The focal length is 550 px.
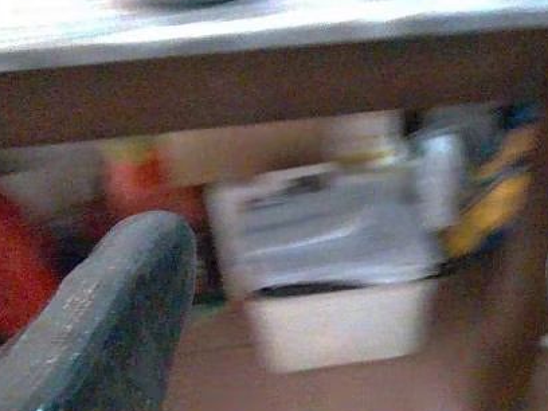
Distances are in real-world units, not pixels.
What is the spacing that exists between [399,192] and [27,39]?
71.3 cm

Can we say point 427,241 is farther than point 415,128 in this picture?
No

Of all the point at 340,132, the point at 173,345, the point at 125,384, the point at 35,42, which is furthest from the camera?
the point at 340,132

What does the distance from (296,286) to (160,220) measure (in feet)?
2.63

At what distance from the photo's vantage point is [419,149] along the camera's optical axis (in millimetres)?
1078

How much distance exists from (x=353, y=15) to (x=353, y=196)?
0.59 meters

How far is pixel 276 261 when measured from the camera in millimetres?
889

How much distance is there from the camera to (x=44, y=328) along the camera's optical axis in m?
0.07

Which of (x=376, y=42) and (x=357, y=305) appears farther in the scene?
(x=357, y=305)

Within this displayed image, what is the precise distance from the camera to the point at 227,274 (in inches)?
45.97

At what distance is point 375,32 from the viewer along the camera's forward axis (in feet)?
1.38

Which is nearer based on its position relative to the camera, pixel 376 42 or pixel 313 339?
pixel 376 42

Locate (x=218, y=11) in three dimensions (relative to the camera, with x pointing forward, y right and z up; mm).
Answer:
(468, -46, 164)

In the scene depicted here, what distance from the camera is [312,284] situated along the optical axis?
880mm

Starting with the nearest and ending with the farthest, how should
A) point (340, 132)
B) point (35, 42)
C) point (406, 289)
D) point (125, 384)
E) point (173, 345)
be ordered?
point (125, 384), point (173, 345), point (35, 42), point (406, 289), point (340, 132)

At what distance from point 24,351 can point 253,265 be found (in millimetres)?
824

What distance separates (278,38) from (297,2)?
7.6 cm

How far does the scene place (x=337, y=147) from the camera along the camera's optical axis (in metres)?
1.05

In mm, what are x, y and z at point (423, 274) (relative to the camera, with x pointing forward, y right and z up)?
(869, 245, -113)

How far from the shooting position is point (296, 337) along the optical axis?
0.96m

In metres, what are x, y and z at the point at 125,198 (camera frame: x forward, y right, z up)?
(1.079, -0.280, 0.014)

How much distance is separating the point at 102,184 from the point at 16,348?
1.08 m

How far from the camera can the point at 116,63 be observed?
449 millimetres
